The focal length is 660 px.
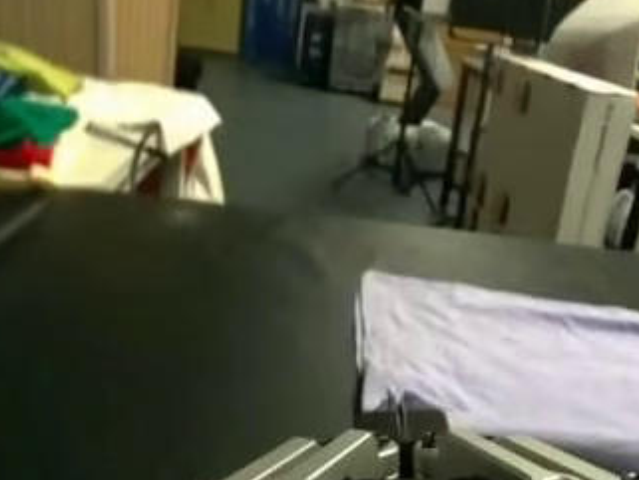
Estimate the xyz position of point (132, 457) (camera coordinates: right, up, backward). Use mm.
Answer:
(-91, -107, -325)

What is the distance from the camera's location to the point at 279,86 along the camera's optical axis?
19.981ft

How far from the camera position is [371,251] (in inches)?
23.40

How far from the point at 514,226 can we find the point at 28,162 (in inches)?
50.49

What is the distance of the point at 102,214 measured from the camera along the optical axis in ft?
2.017

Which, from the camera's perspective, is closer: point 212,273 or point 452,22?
point 212,273

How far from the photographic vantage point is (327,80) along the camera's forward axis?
6546 millimetres

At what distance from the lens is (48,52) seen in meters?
2.084

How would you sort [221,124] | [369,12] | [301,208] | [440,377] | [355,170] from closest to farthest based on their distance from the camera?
[440,377]
[301,208]
[355,170]
[221,124]
[369,12]

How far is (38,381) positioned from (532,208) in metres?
1.361

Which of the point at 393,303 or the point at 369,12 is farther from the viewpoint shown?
the point at 369,12

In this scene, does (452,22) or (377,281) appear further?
(452,22)

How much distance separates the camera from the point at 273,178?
3.501 meters

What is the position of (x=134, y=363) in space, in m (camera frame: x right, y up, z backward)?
(-0.111, -0.075, -0.401)

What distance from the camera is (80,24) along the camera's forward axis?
2.041m

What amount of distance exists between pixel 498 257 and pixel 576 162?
2.734 feet

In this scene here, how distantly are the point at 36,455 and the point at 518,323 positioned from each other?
335 millimetres

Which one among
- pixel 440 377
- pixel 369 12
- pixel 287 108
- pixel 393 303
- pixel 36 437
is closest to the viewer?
pixel 36 437

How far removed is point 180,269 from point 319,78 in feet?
21.115

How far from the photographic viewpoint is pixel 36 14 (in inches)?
80.63

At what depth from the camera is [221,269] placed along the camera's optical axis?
533 millimetres

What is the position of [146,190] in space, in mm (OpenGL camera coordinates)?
(-315, 90, -1232)

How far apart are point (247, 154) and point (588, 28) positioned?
2007 mm
